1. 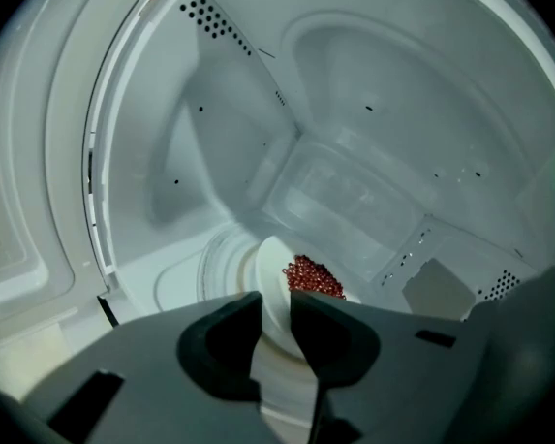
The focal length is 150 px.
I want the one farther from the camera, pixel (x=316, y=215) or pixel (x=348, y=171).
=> pixel (x=316, y=215)
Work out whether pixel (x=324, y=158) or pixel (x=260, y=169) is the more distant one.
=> pixel (x=324, y=158)
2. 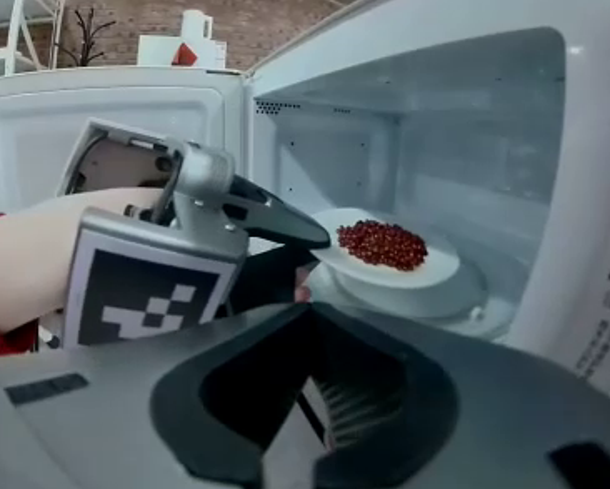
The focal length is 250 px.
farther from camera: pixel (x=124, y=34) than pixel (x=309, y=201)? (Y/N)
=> Y
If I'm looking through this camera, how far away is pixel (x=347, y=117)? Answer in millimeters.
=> 286 mm
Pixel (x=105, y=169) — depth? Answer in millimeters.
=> 116 mm
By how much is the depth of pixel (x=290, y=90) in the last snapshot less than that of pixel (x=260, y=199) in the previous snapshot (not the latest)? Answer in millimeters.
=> 41 mm
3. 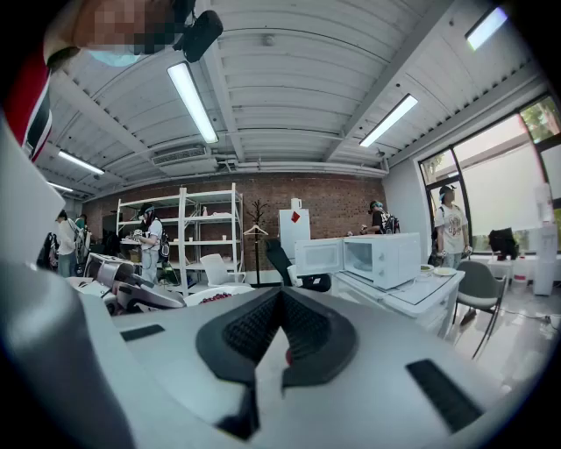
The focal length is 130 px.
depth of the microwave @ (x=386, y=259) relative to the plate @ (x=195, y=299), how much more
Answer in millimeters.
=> 260 mm
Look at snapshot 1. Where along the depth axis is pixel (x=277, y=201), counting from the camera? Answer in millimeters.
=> 232 mm
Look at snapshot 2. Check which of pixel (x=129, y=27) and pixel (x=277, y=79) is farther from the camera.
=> pixel (x=129, y=27)
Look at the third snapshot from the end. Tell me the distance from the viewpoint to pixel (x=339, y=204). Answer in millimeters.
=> 213 mm
